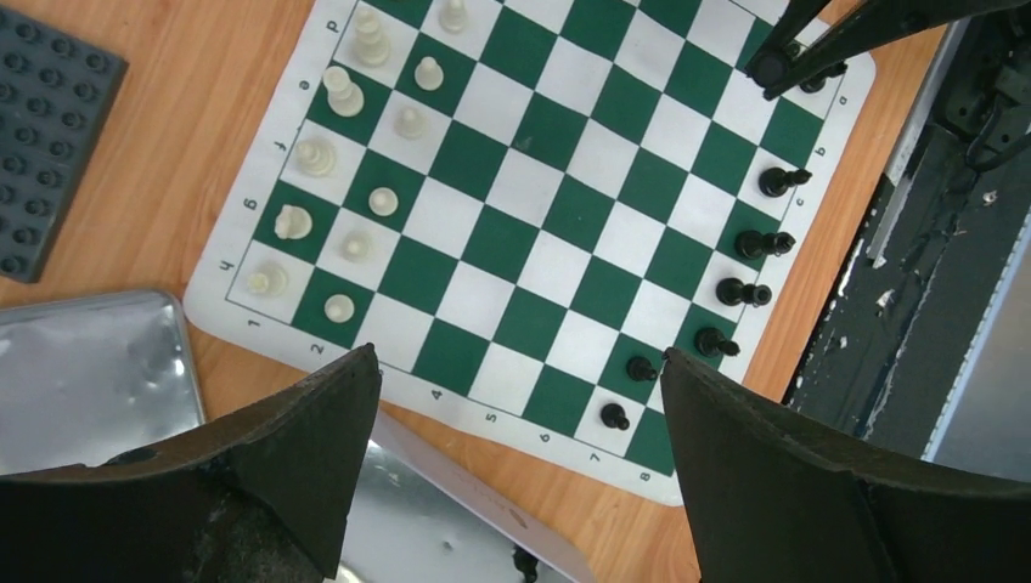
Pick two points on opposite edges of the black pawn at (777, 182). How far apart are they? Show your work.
True size ≈ 3.0 cm
Edges: (759, 182), (806, 182)
Apparent size = 806 - 759 = 47 px
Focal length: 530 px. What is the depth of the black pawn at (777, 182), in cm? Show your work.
Distance from the camera = focal length * true size / apparent size = 530 * 3.0 / 47 = 33.8 cm
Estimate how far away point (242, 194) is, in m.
0.291
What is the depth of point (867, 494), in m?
0.061
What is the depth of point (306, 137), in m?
0.295
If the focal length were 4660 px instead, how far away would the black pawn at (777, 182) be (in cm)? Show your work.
Distance from the camera = focal length * true size / apparent size = 4660 * 3.0 / 47 = 297.4 cm
